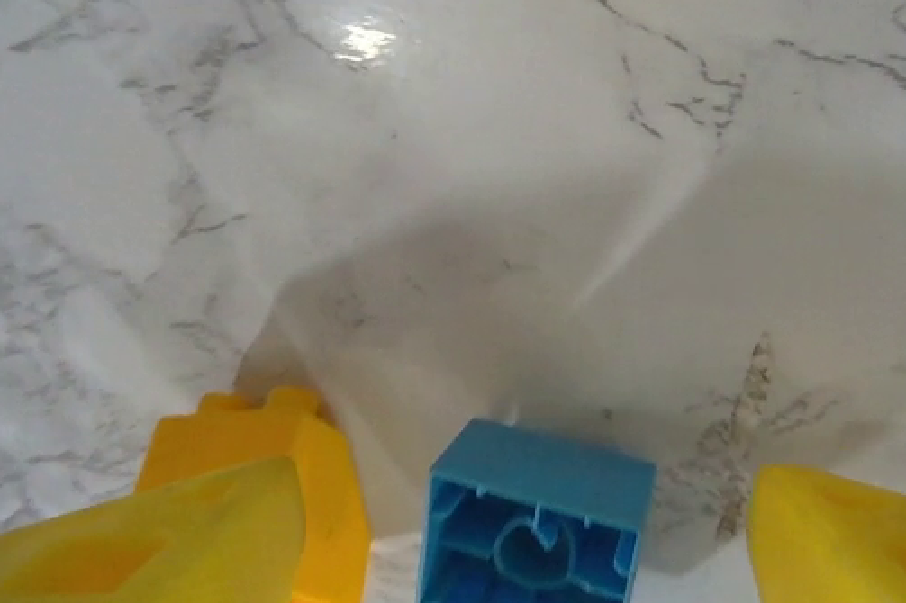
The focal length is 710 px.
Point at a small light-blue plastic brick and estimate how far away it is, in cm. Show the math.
Location: (535, 553)
Endpoints: (424, 532), (638, 556)
Apparent span = sqrt((638 - 424)^2 + (556 - 532)^2) = 215 px
True span: about 3.2 cm
Depth = focal length * true span / apparent span = 710 * 3.2 / 215 = 10.6 cm
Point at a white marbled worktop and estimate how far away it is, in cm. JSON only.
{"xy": [489, 148], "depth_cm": 11.8}
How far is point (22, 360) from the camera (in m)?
0.156
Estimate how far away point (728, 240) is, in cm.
10.9
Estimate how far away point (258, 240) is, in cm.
13.4
